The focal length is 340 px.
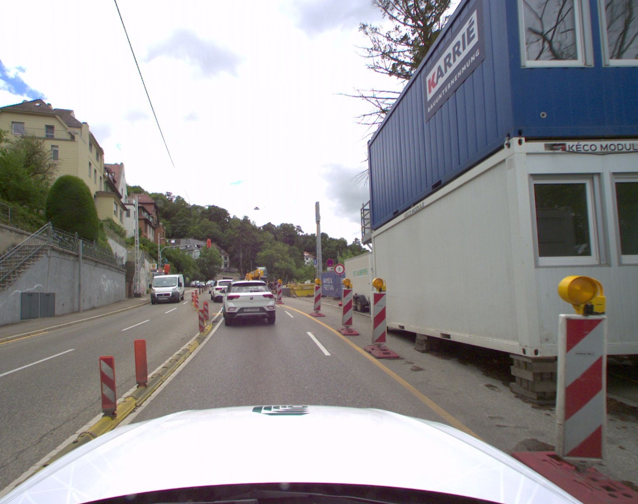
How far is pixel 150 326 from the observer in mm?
11369

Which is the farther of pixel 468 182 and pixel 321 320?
pixel 321 320

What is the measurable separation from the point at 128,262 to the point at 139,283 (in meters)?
5.66

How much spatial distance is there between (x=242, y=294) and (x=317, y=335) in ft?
9.97

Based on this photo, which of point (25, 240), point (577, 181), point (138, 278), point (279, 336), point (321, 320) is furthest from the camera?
point (138, 278)

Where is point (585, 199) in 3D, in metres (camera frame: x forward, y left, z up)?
(5.13, -3.52, 0.66)

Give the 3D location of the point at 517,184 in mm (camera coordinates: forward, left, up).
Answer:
(4881, -2531, 847)

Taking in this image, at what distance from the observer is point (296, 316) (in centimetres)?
1360

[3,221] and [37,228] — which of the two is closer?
[3,221]

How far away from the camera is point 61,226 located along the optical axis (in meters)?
19.0

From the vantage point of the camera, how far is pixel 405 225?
8265 mm

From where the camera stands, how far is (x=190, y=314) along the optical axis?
50.1 ft

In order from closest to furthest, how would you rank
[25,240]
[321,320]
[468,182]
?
[468,182] → [321,320] → [25,240]

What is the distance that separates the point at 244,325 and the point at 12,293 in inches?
370

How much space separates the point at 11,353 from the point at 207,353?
5118mm

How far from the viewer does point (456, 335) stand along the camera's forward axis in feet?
20.1

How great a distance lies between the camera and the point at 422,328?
7.40 m

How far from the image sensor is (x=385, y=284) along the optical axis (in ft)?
31.2

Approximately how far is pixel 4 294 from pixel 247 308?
31.2ft

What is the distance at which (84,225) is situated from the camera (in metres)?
19.6

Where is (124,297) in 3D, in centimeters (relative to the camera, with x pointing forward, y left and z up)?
(2554, 1594, -365)

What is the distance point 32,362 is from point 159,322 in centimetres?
622

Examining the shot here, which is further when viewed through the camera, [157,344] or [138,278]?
[138,278]
